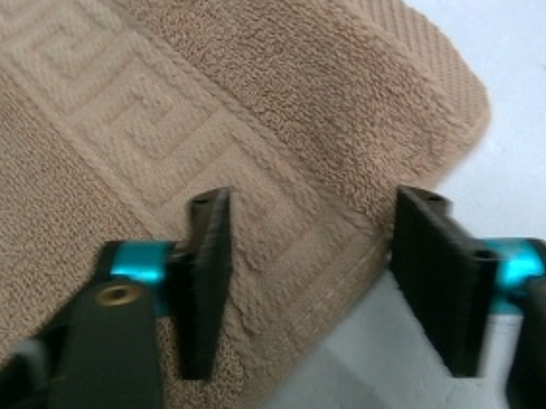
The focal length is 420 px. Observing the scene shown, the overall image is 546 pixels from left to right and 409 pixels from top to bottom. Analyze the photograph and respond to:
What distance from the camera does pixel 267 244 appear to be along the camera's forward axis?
9.7 cm

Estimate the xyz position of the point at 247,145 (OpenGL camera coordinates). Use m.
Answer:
(-0.006, 0.015, -0.108)

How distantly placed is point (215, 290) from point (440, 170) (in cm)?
6.0

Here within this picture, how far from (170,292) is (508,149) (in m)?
0.102

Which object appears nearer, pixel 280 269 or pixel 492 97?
pixel 280 269

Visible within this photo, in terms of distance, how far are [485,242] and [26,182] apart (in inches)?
4.90

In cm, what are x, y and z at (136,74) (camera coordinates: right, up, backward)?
(-4.5, 4.3, -13.9)

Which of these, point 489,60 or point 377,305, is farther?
point 489,60

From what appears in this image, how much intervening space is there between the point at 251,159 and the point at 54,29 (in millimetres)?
100

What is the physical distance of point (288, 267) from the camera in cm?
11.0

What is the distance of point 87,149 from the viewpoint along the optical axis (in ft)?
0.422

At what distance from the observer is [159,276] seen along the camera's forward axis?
0.243 ft

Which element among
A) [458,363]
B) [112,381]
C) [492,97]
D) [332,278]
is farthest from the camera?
[492,97]

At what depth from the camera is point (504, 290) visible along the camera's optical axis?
71 mm

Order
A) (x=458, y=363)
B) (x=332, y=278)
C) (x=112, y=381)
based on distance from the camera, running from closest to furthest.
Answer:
(x=112, y=381)
(x=458, y=363)
(x=332, y=278)

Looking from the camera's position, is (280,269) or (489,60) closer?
(280,269)

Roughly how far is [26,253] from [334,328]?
0.281 feet

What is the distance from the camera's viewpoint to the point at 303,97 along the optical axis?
11.0cm

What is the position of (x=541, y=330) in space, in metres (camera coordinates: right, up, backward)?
(0.039, -0.018, -0.061)

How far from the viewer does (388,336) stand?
0.331 feet

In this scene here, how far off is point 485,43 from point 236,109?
8.5 centimetres

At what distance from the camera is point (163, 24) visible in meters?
0.145

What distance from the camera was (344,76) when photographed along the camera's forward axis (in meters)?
0.106
